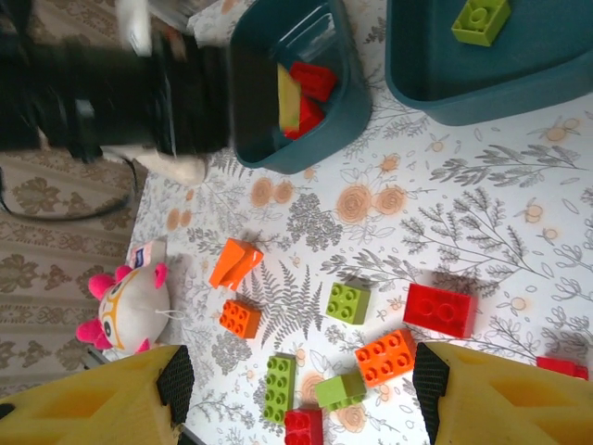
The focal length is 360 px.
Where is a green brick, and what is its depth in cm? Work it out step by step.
Pixel: (348, 301)
Edges: (329, 299), (366, 308)
Apparent span = √((366 − 329)² + (308 − 299)²) = 38 px
Physical span ≈ 3.5 cm
Distance from the camera = focal length × physical span / apparent span = 360 × 3.5 / 38 = 33.2 cm
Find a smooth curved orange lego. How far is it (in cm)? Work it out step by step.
Pixel: (239, 257)
Edges: (219, 259), (247, 273)
Apparent span = √((247 − 219)² + (273 − 259)²) = 31 px
Physical span ≈ 3.9 cm
Distance from the camera = focal length × physical span / apparent span = 360 × 3.9 / 31 = 45.3 cm
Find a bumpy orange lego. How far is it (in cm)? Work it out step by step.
Pixel: (387, 357)
Edges: (360, 369), (415, 344)
Apparent span = √((415 − 360)² + (369 − 344)²) = 60 px
Physical span ≈ 5.1 cm
Distance from the camera = focal length × physical span / apparent span = 360 × 5.1 / 60 = 30.6 cm
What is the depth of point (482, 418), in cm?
6.2
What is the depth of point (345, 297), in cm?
33.1
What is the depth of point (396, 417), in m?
0.30
